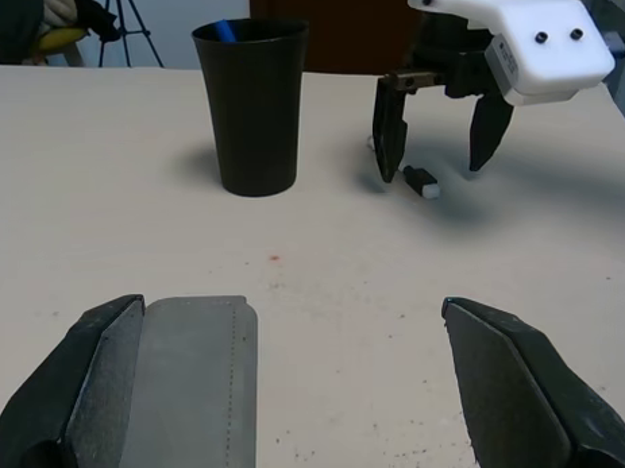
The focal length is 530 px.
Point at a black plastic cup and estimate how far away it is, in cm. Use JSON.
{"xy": [253, 74], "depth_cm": 34.3}
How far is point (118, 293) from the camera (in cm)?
31.5
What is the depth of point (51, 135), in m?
0.55
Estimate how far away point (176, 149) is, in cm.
49.5
